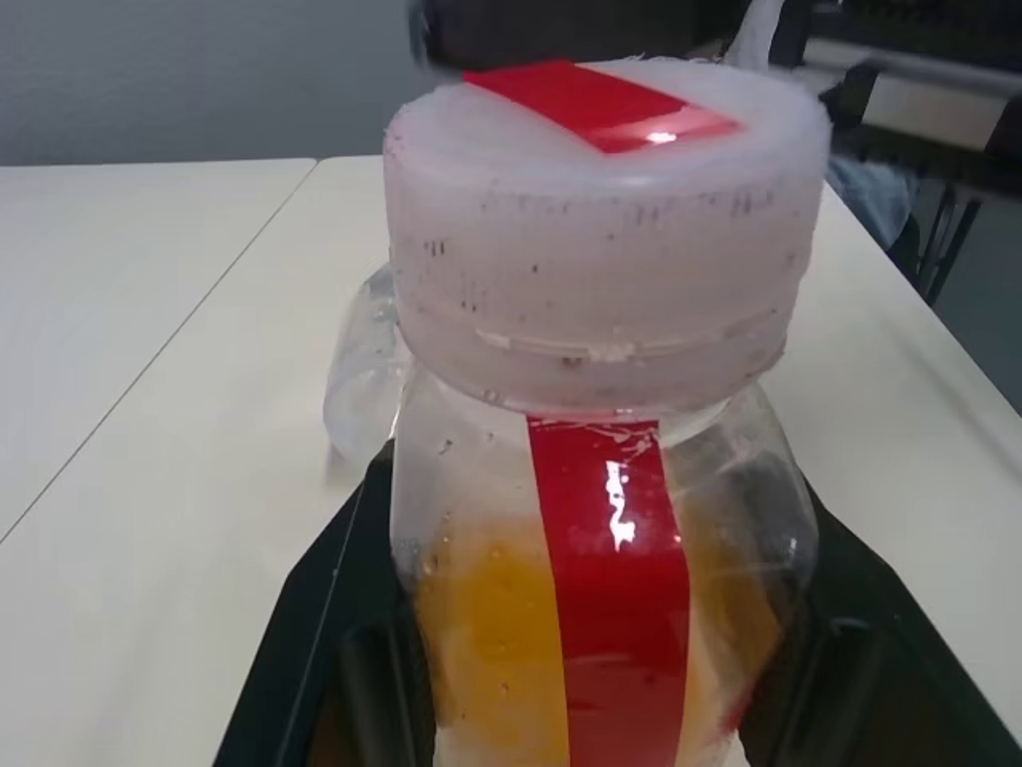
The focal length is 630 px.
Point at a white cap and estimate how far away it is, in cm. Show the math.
Pixel: (572, 278)
Opposite edges: (391, 243), (813, 228)
Apparent size = √((813 - 391)² + (243 - 228)²) = 422 px
Real size ≈ 3.9 cm
Depth = focal length × real size / apparent size = 630 × 3.9 / 422 = 5.8 cm
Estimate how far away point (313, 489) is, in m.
0.222
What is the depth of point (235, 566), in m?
0.198
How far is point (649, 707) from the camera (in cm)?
6.2
